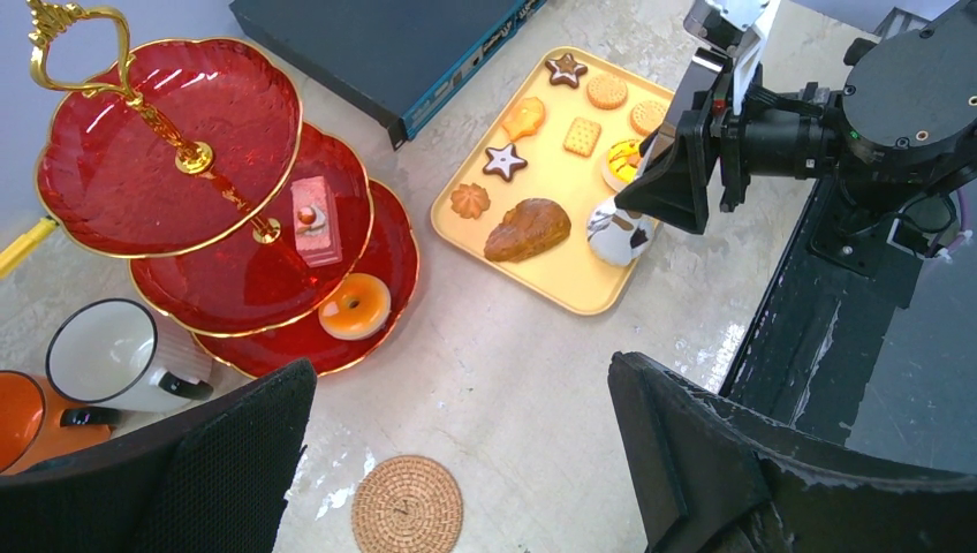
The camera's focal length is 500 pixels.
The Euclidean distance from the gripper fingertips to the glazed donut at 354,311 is 349 mm.
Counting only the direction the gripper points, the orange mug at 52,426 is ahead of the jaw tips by 101 mm.
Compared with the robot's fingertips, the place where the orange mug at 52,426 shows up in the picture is lower.
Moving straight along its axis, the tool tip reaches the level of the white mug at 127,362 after 150 mm.
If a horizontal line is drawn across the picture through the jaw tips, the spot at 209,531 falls below it.
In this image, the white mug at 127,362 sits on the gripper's left.
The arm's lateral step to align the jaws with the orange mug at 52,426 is 353 mm to the left.
